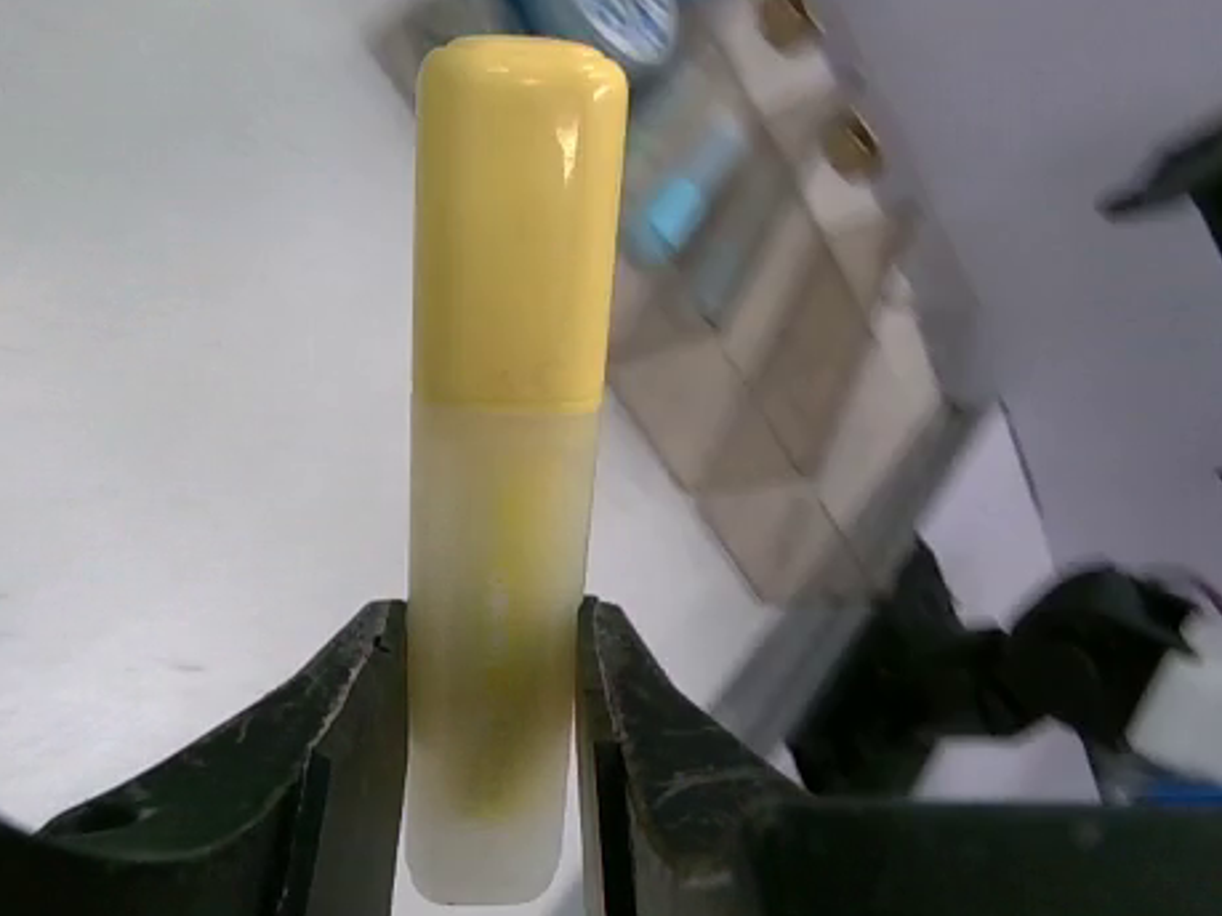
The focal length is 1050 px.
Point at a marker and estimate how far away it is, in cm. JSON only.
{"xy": [512, 339], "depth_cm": 12.1}
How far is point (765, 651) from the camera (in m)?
0.51
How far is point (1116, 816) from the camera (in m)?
0.03
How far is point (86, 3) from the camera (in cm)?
29.8
